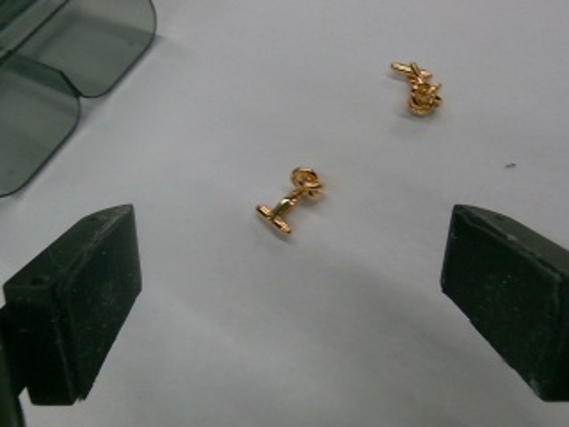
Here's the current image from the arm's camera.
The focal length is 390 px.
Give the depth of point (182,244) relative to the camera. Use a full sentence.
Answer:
The camera is separated from point (182,244) by 14.8 cm.
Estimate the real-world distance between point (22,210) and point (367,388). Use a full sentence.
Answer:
The segment joining point (22,210) and point (367,388) has a length of 15.7 cm.
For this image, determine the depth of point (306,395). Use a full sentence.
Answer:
The range from the camera to point (306,395) is 11.8 cm.
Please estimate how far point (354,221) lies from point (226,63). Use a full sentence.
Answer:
distance from point (354,221) to point (226,63) is roughly 10.6 cm
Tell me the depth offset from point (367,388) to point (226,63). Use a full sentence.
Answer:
Behind point (367,388), at a greater camera distance, sits point (226,63), by 7.3 cm.
